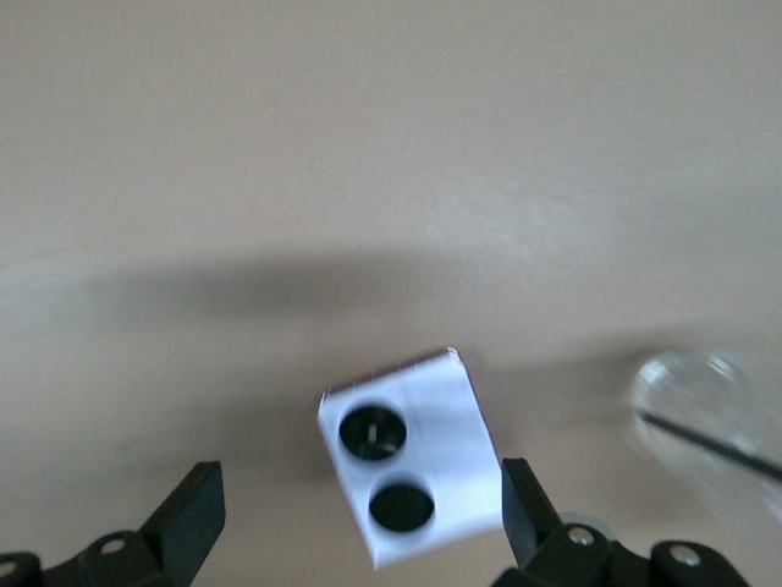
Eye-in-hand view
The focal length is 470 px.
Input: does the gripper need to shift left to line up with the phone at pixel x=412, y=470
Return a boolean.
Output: false
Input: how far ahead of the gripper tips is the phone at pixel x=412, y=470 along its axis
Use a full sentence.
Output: The fingertips would draw level with the phone at pixel x=412, y=470 after a forward move of 61 mm.
